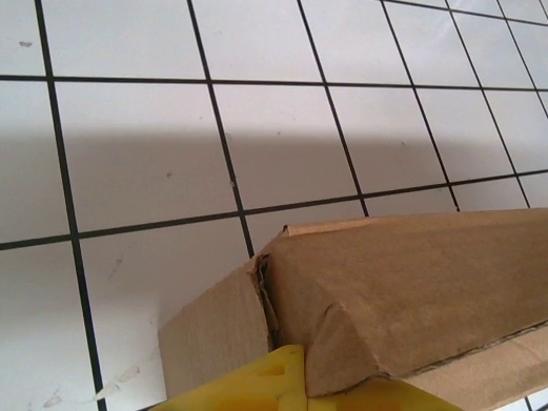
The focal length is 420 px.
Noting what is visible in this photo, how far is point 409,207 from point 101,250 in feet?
0.762

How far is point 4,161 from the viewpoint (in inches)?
9.21

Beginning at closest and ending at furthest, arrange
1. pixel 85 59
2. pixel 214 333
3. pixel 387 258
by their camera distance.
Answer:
pixel 387 258, pixel 214 333, pixel 85 59

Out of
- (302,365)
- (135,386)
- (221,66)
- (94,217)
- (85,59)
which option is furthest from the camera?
(221,66)

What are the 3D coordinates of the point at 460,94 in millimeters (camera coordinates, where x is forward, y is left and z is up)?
(414, -189, 113)

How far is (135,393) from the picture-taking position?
0.219m

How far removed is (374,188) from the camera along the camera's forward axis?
32.9cm

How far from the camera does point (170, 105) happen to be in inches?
11.20

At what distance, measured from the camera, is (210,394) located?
70 mm

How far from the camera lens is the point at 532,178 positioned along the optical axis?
417mm

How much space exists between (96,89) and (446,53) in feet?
1.127

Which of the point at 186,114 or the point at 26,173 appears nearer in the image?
the point at 26,173

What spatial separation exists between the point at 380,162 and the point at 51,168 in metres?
0.236

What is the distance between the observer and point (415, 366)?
7.3cm

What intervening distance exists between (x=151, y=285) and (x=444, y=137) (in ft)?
0.957

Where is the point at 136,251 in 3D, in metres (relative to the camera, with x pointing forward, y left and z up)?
(0.244, 0.079, -0.027)

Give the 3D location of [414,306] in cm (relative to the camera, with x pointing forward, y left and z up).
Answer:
(8.9, -3.1, -2.2)

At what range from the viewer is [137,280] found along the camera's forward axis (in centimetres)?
23.9

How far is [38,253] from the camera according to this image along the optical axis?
0.736 feet

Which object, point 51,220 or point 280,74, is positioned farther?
point 280,74

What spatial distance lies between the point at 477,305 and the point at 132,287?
192 mm

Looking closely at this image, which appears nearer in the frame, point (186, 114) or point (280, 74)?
point (186, 114)

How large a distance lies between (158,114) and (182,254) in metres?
0.096
